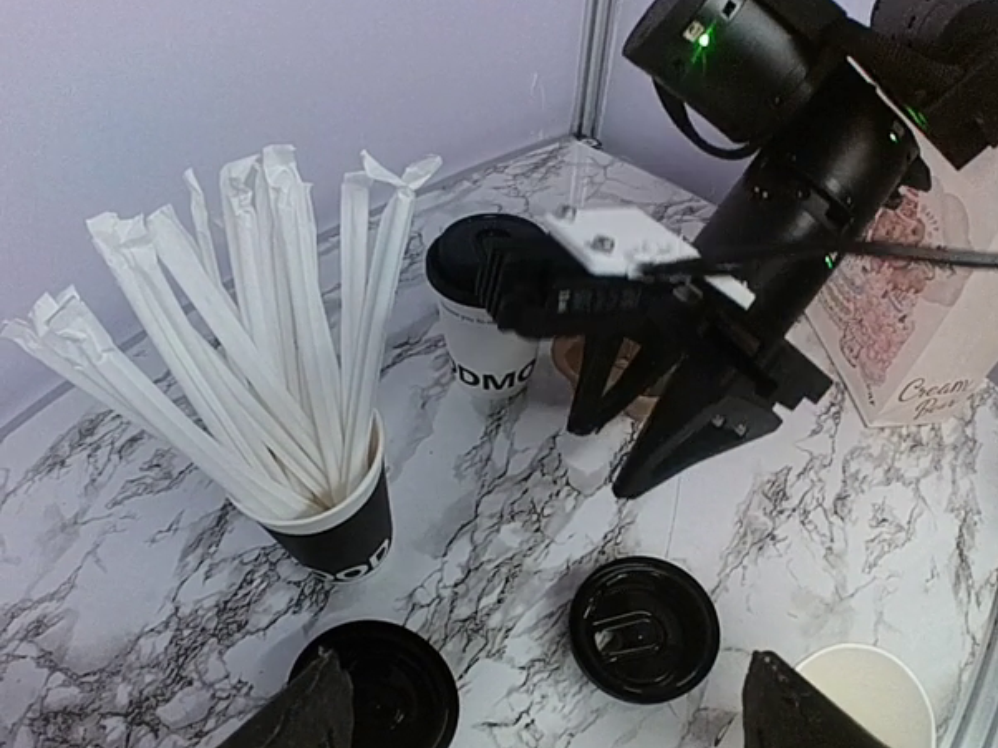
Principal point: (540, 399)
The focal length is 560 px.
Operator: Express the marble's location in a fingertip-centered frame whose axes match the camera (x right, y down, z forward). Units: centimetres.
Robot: -25.1, 9.0, 19.3
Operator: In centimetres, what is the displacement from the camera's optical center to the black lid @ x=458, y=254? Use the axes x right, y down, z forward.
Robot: -5.2, -9.0, 33.9
